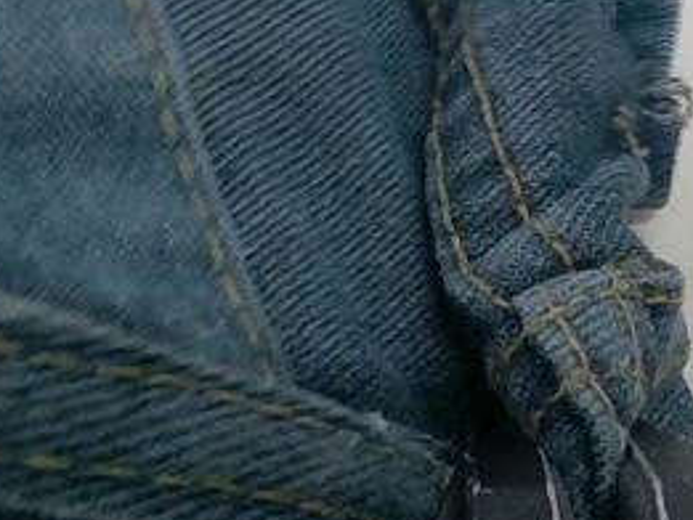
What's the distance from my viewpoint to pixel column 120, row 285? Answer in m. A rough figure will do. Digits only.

0.09

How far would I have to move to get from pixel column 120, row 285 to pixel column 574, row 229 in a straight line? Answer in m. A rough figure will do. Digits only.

0.04

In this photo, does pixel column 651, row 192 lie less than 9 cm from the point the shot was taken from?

No.

